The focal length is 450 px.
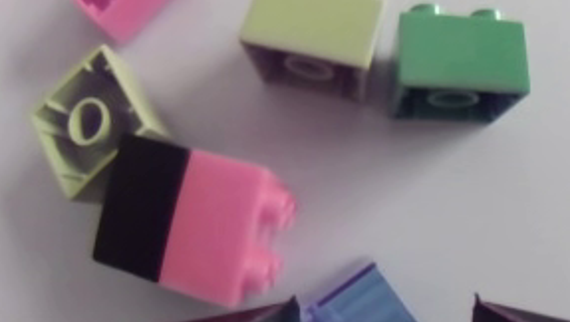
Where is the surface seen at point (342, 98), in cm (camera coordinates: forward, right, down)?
(12.9, 1.6, -1.8)

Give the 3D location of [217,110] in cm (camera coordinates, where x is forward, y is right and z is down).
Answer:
(13.5, -2.1, -1.5)

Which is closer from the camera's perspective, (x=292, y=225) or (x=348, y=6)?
(x=348, y=6)

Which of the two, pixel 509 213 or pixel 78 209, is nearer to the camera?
pixel 509 213

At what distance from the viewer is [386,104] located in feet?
0.418

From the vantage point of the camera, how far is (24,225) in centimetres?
14.1

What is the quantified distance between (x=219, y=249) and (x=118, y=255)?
0.085ft

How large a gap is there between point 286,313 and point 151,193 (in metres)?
0.042

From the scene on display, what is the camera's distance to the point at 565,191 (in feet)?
0.379

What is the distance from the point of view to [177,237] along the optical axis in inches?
3.89

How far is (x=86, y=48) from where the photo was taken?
5.79 inches

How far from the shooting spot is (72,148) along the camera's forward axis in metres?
0.122

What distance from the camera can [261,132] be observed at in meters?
0.132

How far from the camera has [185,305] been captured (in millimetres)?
127

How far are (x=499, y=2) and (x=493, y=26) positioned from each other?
0.042 meters

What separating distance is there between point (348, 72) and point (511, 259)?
0.070m

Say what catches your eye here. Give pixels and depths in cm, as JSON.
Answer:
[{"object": "pink-and-black brick", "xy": [189, 221], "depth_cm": 9.9}, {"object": "light green brick", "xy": [312, 32], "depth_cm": 10.2}, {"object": "pale olive brick", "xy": [92, 118], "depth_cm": 12.4}]
